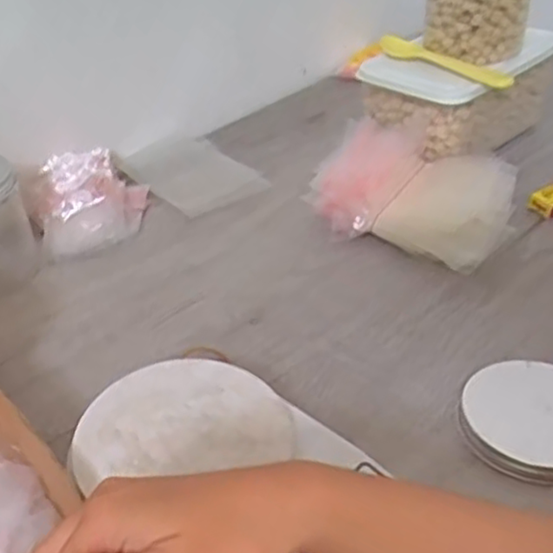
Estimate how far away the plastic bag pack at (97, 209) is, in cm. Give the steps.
Edges: (31, 203), (148, 203)
True size ≈ 11.8 cm
Size in the image = 148 - 31 = 117 px
Focal length ≈ 690 px
Depth = focal length · true size / size in the image = 690 · 11.8 / 117 = 69.6 cm
